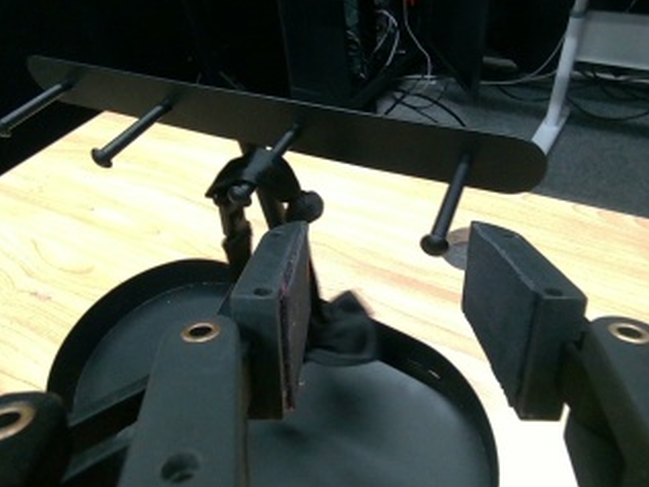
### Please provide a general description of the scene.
A black stand with a round, tray-like base and a pegged horizontal bar rests on a light wooden surface, with a dark item hanging from one of its pegs. The two dark jaws of a gripper extend into the foreground. Cables and a pale metal support are visible on the grey floor in the background.

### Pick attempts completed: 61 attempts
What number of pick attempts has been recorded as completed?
A total of 61 attempts has been recorded as completed.

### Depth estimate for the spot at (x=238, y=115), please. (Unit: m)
About 0.184 metres.

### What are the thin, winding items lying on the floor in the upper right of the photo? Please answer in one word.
Cables

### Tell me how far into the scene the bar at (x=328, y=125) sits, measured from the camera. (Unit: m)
About 0.166 metres.

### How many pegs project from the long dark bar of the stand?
There are four pegs projecting from the bar.

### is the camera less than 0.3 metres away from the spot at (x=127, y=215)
No.

